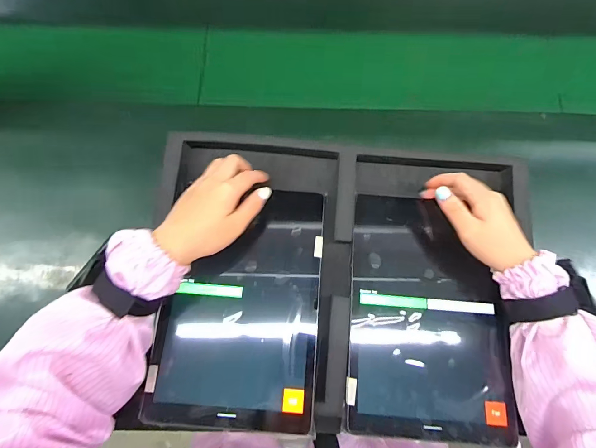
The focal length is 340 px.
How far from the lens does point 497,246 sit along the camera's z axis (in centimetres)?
33.3

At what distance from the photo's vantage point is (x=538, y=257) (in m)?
0.32

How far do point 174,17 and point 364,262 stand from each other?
0.75 metres

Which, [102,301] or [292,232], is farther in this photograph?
[292,232]

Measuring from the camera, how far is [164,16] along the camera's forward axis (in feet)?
2.53

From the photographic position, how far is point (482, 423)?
33.9cm

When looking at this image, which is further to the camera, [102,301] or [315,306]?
[315,306]

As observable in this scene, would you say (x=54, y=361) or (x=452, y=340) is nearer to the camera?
(x=54, y=361)

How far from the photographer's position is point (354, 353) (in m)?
0.36

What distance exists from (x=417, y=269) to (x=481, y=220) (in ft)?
0.28

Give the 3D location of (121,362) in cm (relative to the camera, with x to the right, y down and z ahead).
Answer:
(-15.3, 11.9, 30.4)

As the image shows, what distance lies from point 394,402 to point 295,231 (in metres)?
0.20

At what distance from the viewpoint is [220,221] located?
13.35 inches

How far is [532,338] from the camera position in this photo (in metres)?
0.32

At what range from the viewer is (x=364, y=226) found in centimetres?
40.1

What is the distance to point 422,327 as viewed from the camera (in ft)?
1.20

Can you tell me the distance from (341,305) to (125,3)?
0.75m

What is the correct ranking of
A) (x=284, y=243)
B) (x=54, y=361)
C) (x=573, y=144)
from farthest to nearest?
(x=573, y=144), (x=284, y=243), (x=54, y=361)

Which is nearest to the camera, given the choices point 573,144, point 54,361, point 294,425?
point 54,361

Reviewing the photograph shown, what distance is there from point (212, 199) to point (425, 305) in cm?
25.1

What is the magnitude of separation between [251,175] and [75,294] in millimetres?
204

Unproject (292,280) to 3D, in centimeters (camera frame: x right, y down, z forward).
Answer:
(-0.6, 6.2, 38.3)

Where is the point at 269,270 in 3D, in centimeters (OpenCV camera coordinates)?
(-3.1, 5.2, 38.5)
